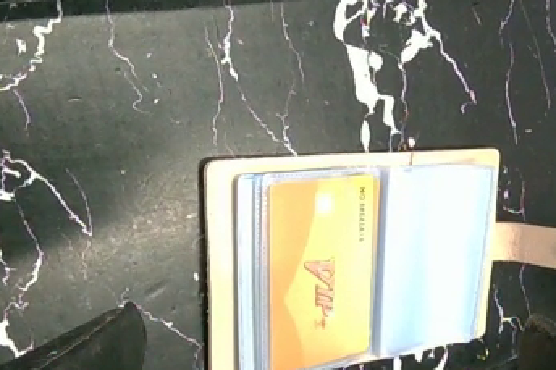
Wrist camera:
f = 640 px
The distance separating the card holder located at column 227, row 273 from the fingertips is 121mm.
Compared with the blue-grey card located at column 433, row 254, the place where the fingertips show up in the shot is lower.
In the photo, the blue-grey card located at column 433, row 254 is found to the right of the gripper.
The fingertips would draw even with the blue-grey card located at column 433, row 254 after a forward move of 116mm.
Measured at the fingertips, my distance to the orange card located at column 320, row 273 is 131mm.
